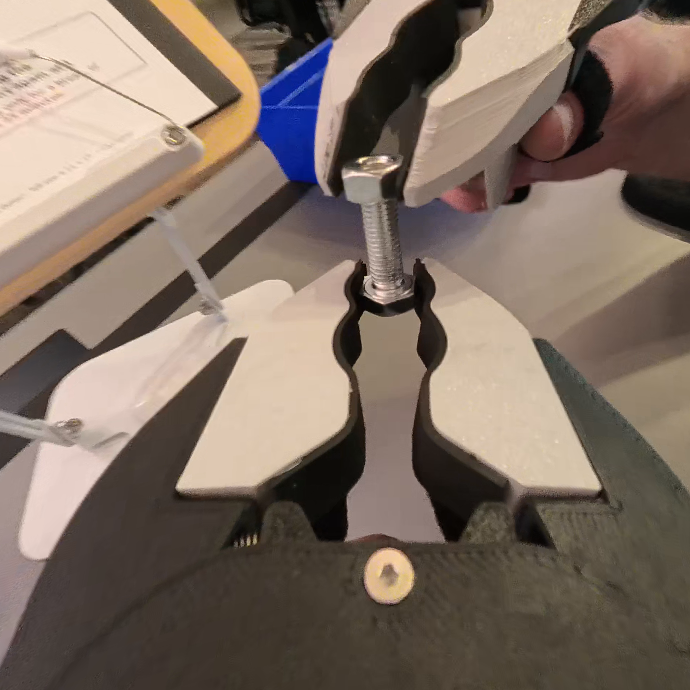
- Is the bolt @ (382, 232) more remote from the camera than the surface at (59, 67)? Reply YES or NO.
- NO
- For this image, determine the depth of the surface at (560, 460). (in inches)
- About 2.6 in from the camera.
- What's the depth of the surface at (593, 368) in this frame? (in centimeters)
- I'd estimate 24.1 cm.
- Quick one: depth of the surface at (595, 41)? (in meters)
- The surface at (595, 41) sits about 0.116 m away.
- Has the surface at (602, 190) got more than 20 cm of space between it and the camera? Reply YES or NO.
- YES
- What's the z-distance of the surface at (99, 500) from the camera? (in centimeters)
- The camera is 6.9 cm from the surface at (99, 500).
